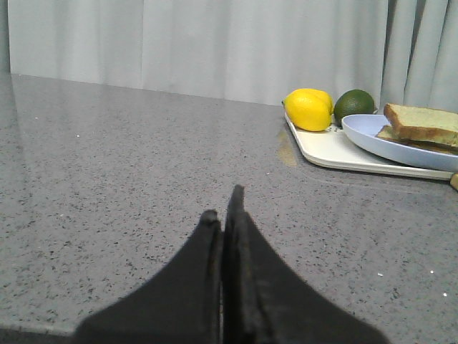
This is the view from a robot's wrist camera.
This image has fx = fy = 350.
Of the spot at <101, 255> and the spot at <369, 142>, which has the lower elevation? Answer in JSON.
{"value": "spot at <101, 255>"}

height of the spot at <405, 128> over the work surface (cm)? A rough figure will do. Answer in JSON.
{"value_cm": 5}

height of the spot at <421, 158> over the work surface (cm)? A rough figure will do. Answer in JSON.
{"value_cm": 3}

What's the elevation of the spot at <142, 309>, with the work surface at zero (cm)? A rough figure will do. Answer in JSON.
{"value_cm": 12}

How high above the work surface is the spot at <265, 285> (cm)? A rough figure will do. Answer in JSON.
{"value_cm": 11}

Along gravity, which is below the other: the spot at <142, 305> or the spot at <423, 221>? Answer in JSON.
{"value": "spot at <423, 221>"}

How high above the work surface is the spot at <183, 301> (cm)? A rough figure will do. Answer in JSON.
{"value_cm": 12}

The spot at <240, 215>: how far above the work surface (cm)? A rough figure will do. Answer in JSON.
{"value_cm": 11}

